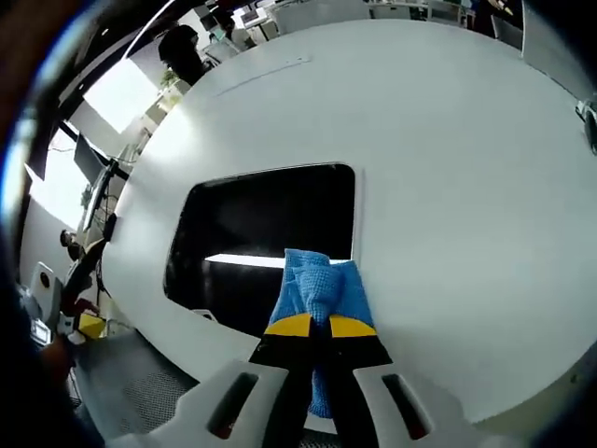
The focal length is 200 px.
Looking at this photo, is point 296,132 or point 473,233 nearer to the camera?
point 473,233

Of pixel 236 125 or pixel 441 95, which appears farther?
pixel 236 125

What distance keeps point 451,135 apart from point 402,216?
11.9 cm

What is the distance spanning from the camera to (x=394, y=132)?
6.80 inches

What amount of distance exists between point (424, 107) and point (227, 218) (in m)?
0.263

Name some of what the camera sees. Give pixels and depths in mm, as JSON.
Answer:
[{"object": "bare tabletop", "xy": [448, 168], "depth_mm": 142}, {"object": "cloth", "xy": [315, 289], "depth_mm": 105}]

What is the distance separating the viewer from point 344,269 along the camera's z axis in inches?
4.71

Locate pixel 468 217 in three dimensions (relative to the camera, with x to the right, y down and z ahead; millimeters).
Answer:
(132, -8, 123)

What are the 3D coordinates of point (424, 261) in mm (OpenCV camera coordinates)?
(85, 25, 125)

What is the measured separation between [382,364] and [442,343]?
0.084 metres

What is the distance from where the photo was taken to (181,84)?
2387 mm

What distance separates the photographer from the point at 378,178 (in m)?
0.159

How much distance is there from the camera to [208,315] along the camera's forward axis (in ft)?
0.525

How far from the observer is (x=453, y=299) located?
0.108m

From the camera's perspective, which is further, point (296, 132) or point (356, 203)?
point (296, 132)

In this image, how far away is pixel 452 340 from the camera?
9.7 centimetres

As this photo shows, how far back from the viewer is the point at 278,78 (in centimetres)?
30.3

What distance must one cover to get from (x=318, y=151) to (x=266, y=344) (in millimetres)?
175
